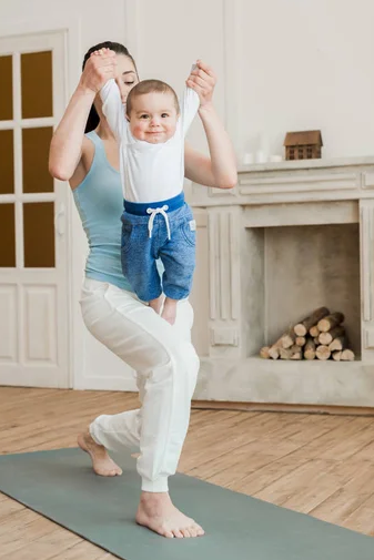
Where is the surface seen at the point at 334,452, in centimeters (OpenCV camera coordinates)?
(59, 69, 369)

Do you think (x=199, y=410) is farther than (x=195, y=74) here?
Yes

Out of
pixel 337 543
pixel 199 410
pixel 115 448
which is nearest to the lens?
pixel 337 543

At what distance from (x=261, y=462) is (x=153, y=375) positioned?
3.85 feet

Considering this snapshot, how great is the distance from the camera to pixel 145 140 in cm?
246

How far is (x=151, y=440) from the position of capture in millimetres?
2441

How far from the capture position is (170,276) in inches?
98.6

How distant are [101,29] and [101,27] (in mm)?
14

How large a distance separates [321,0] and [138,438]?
3.23 m

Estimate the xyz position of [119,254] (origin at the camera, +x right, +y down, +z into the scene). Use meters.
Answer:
(-0.19, -0.07, 2.68)

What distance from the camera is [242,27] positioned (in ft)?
17.7

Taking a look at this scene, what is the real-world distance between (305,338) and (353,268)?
49 centimetres

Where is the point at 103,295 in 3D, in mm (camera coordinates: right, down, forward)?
(-232, 43, 2595)

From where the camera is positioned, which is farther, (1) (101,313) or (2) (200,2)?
(2) (200,2)

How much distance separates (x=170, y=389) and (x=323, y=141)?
304cm

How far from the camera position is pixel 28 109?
6039mm

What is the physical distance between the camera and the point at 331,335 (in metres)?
4.88

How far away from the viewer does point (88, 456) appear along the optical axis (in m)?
3.55

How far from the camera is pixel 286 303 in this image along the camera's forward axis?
529cm

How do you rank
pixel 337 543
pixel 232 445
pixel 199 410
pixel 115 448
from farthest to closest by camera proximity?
pixel 199 410 → pixel 232 445 → pixel 115 448 → pixel 337 543

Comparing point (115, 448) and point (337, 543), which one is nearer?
point (337, 543)

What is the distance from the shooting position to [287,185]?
4776mm

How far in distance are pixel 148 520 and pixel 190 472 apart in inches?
32.3
